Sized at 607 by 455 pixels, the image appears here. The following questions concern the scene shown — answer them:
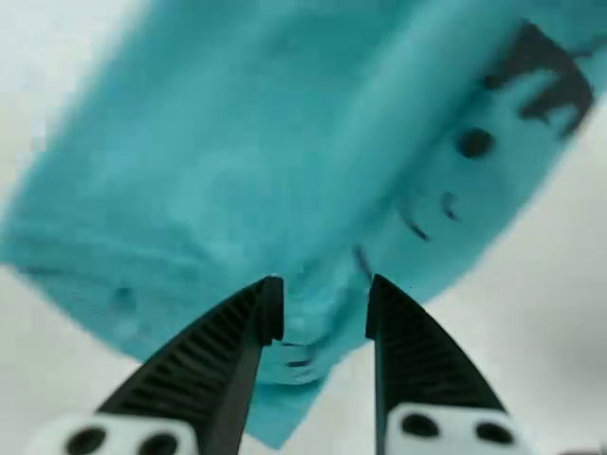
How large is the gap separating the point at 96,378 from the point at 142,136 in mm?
128

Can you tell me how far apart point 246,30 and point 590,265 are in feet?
0.573

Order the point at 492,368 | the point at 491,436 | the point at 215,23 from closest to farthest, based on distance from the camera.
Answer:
the point at 491,436
the point at 215,23
the point at 492,368

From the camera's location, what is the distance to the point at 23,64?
0.163 meters

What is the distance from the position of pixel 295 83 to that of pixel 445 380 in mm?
117

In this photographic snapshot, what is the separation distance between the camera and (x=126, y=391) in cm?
8.4

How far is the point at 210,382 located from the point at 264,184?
10.0cm

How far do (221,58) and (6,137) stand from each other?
3.75 inches

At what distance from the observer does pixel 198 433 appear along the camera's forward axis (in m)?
0.075

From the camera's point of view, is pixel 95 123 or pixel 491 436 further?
pixel 95 123

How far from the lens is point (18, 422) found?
9.10 inches

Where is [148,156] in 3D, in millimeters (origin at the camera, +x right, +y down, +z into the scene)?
(-62, -28, 173)

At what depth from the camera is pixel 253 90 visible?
0.536 feet

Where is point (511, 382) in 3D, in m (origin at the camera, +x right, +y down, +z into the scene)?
(0.105, 0.078, 0.216)

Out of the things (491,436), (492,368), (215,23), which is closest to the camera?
(491,436)

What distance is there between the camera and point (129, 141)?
0.563 ft

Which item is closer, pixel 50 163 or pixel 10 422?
pixel 50 163

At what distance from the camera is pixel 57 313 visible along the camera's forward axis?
0.203 metres

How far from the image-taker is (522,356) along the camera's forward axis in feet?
0.687

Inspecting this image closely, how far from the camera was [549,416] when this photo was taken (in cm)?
22.5

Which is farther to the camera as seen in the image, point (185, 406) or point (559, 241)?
point (559, 241)

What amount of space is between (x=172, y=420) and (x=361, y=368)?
15.0 cm

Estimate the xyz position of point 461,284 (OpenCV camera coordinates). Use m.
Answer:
(0.072, 0.026, 0.195)
